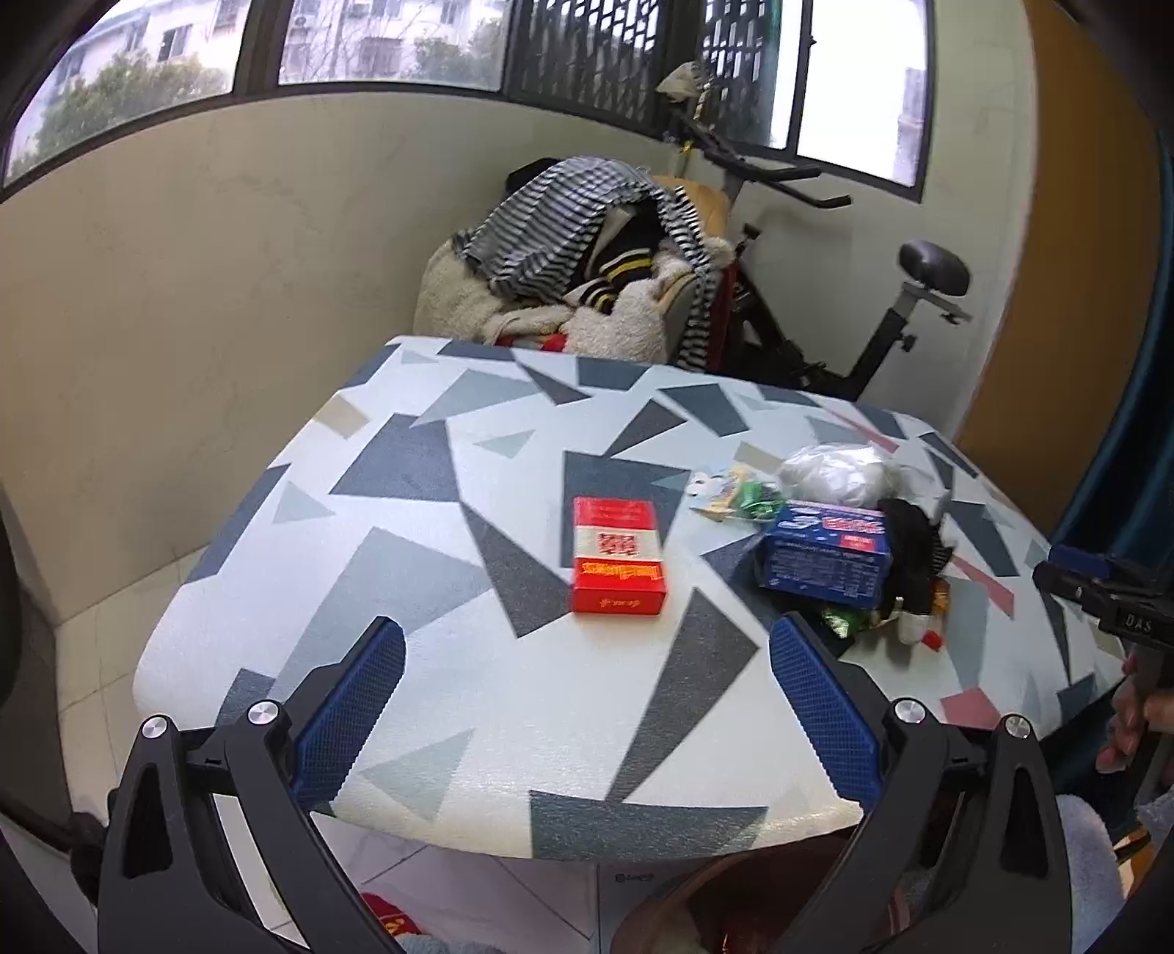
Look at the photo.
Compared with the red cigarette pack, is the blue carton near x=821, y=551 further right or left in the photo? Answer: Right.
With the gripper camera view in mind, would the red cigarette pack be narrower than 2.8 inches? True or false? Answer: True.
